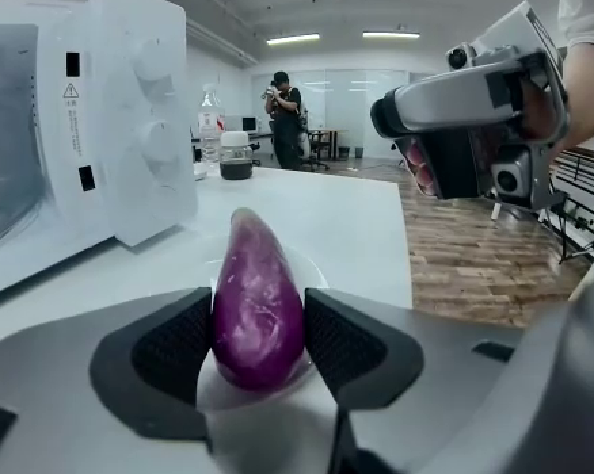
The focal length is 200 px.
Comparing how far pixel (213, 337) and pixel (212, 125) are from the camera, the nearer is pixel (213, 337).
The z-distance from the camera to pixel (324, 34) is 146 inches.
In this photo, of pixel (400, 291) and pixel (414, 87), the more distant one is pixel (400, 291).
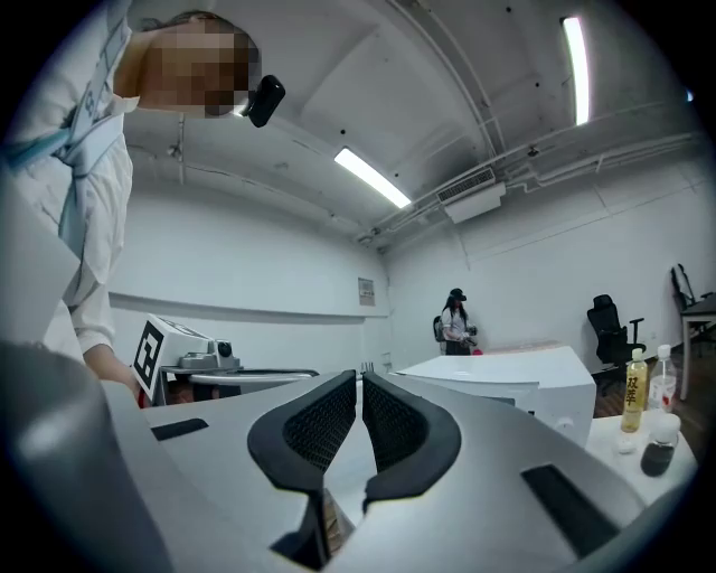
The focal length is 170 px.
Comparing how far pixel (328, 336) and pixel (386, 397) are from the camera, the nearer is pixel (386, 397).
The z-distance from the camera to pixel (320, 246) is 110 inches.
